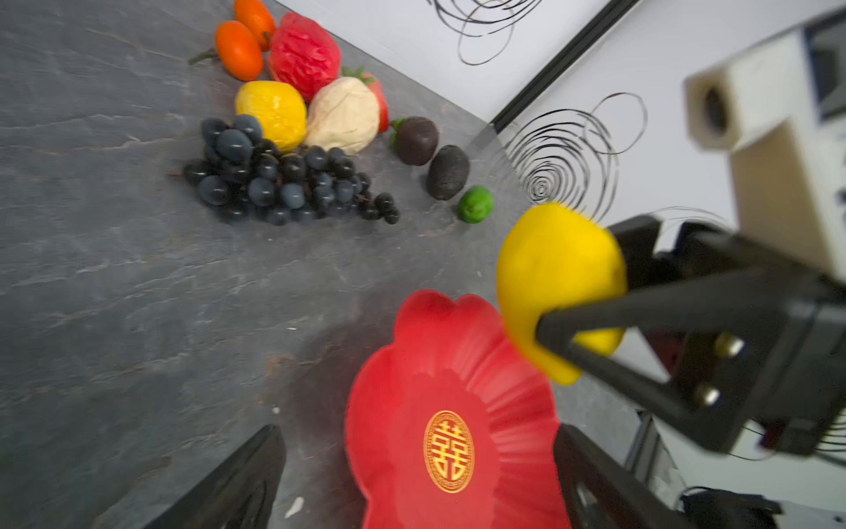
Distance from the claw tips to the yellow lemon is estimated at 8.9 cm.
